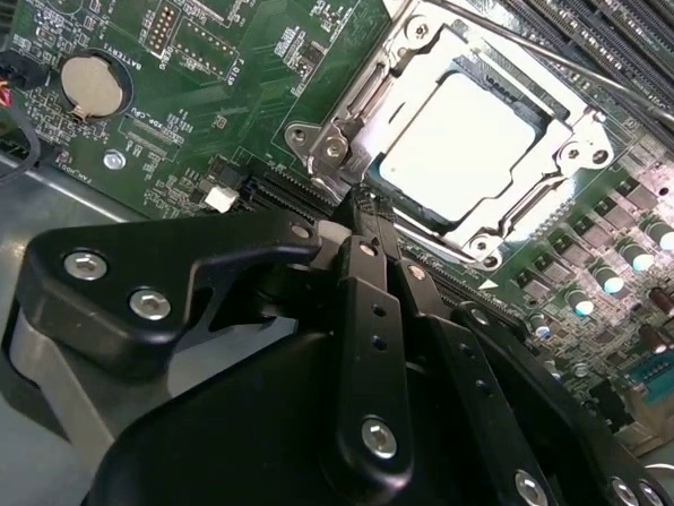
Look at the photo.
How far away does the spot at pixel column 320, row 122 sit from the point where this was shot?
About 157 millimetres.
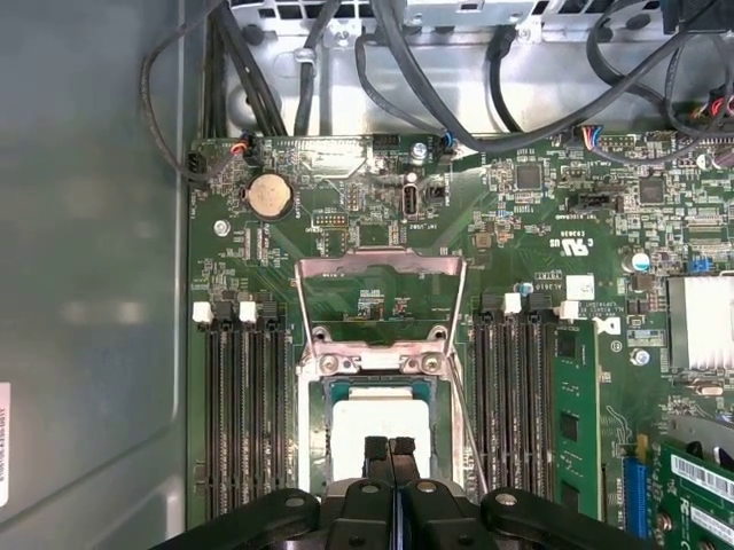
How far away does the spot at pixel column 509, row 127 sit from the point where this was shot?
About 224 millimetres.
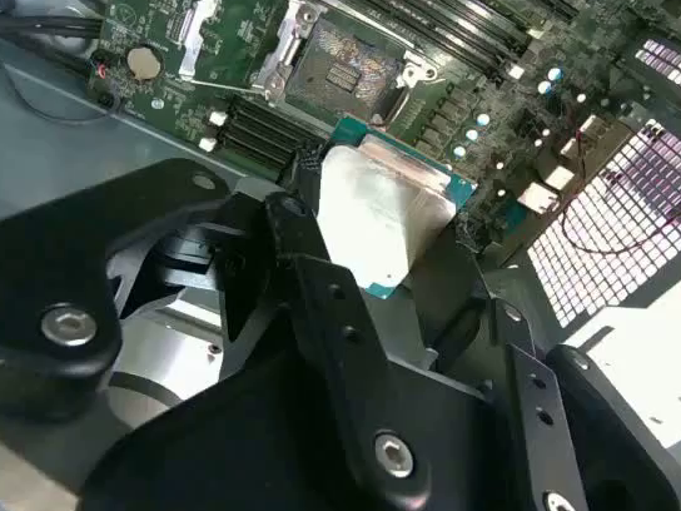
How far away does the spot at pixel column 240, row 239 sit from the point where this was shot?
About 106 millimetres.
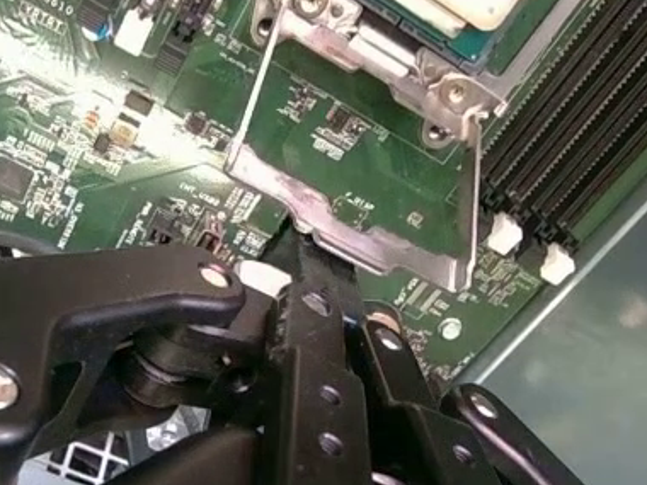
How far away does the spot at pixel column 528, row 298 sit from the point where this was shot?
About 229 millimetres.
